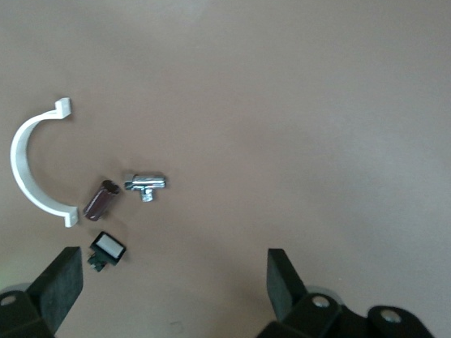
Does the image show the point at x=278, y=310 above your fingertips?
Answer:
No.
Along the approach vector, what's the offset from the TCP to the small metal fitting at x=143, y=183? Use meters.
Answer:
0.291 m.
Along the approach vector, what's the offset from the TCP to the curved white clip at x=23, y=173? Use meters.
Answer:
0.325 m.
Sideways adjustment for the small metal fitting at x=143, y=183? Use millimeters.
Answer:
Left 63 mm.
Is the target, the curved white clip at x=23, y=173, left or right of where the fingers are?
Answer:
Left.
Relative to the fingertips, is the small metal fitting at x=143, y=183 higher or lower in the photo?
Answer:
Higher.
